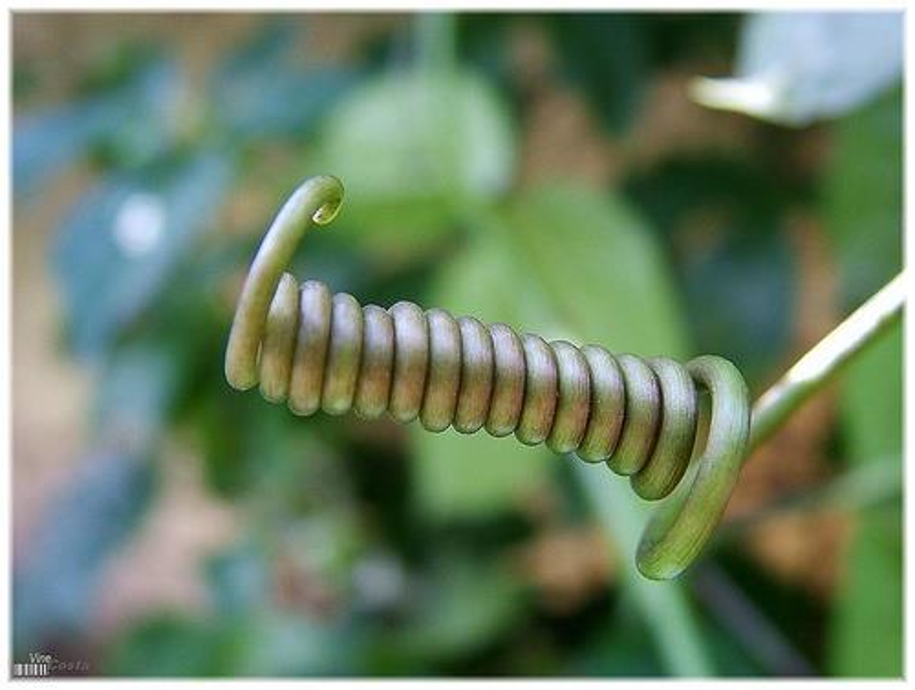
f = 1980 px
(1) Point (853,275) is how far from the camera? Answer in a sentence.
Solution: Point (853,275) lies at roughly 16.4 cm from the camera.
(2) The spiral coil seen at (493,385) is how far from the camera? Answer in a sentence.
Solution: The spiral coil seen at (493,385) lies at roughly 8.8 cm from the camera.
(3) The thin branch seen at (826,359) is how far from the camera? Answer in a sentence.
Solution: The thin branch seen at (826,359) lies at roughly 10.8 cm from the camera.
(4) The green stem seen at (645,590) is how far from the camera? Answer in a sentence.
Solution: The green stem seen at (645,590) lies at roughly 15.2 cm from the camera.
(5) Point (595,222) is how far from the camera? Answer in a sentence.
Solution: Point (595,222) lies at roughly 17.6 cm from the camera.
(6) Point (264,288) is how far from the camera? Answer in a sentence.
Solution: Point (264,288) lies at roughly 8.7 cm from the camera.
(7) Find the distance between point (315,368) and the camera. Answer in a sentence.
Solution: The range from the camera to point (315,368) is 8.7 cm.
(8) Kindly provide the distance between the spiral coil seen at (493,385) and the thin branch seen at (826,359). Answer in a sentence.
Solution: A string stretched from the spiral coil seen at (493,385) to the thin branch seen at (826,359) would measure 2.7 cm.
